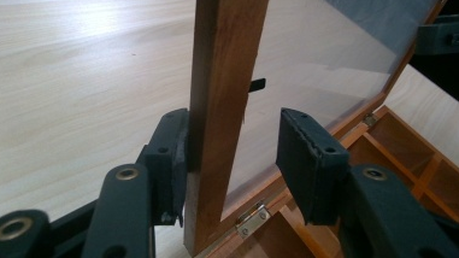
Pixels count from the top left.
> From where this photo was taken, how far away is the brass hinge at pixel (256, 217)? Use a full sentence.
The distance from the camera to the brass hinge at pixel (256, 217) comes out to 6.5 inches.
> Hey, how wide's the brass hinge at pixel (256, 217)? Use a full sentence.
The true width of the brass hinge at pixel (256, 217) is 0.5 inches.
